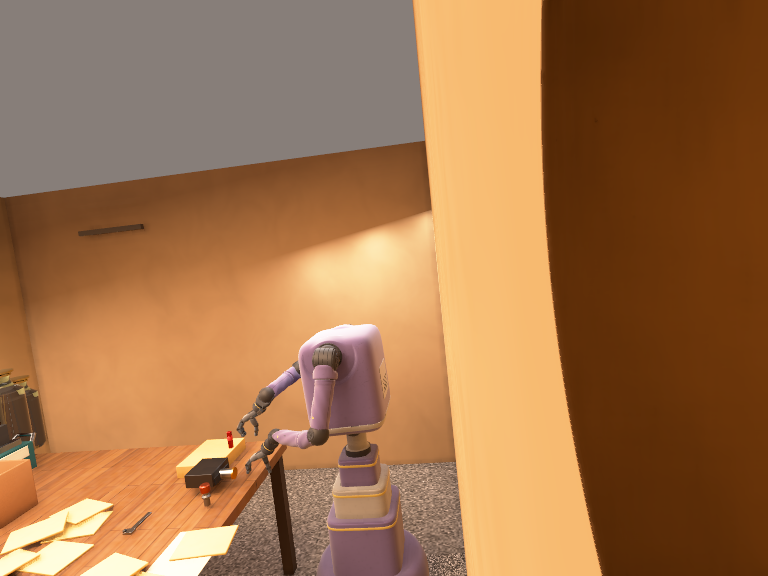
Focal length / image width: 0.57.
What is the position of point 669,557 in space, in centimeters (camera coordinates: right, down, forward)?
(17.6, 16.6, 27.5)

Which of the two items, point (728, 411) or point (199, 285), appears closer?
point (728, 411)

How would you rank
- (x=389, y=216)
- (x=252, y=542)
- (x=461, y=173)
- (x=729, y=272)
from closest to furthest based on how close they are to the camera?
(x=461, y=173)
(x=729, y=272)
(x=252, y=542)
(x=389, y=216)

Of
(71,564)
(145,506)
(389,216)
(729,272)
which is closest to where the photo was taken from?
(729,272)

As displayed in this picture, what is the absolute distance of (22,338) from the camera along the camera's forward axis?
3.783 metres

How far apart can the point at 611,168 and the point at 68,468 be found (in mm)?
3024

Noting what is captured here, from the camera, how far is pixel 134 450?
8.457 ft

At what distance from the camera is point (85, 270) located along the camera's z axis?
3.727 m

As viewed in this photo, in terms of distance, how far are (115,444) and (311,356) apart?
2.918 metres

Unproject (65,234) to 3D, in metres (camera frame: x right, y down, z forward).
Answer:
(-2.650, -0.445, 3.714)

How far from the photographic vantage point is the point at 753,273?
0.178 m

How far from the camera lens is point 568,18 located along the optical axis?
14.22 inches

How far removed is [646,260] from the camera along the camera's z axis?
0.267 meters

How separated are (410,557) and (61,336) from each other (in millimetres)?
3425

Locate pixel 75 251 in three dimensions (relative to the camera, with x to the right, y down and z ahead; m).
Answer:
(-2.571, -0.304, 3.719)

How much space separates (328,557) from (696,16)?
8.590 feet

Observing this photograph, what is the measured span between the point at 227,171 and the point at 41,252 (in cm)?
178.1

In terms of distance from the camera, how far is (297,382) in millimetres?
3621

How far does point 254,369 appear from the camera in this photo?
365.1cm

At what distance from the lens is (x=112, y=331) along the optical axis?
3.757m

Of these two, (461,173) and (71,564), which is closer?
(461,173)

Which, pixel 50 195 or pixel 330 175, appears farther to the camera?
pixel 50 195

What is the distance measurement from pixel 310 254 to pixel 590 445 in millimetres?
3208
